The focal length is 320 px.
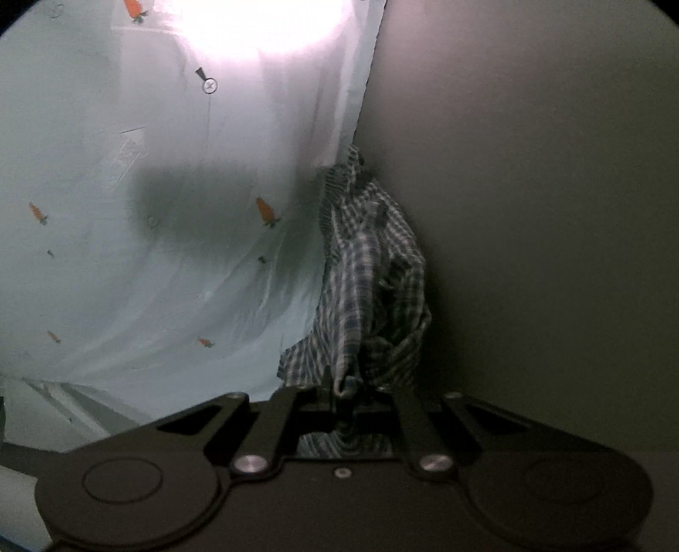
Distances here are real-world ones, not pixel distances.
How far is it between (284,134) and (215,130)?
0.120 meters

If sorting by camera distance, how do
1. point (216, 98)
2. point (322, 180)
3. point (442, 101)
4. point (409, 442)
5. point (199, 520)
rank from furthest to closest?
point (322, 180), point (216, 98), point (442, 101), point (409, 442), point (199, 520)

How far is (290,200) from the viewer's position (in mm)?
574

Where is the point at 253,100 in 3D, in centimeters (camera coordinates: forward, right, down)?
(42.7, -15.0, -31.6)

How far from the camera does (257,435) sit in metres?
0.067

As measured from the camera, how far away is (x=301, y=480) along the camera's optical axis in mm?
51

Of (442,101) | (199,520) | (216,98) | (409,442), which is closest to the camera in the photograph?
(199,520)

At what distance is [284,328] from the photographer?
0.782 m

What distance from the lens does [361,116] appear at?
0.490m

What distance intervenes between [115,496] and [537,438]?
0.296 ft

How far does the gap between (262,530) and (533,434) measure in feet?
0.208

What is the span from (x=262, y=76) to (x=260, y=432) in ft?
1.697

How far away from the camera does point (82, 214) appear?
44.7 centimetres

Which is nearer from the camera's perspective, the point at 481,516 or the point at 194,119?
the point at 481,516

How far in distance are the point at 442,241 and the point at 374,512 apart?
0.281 m

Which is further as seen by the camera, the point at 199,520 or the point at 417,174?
the point at 417,174

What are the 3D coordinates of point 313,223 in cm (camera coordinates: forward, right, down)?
(62.0, -6.5, -14.1)

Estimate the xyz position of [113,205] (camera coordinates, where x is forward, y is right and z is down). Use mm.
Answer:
(464, -444, -170)

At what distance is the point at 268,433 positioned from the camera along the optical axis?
6.8 centimetres

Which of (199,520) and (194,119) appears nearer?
(199,520)

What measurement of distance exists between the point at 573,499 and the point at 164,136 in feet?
1.984

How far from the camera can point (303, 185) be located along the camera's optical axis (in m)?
0.561

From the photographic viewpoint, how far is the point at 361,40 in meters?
0.388
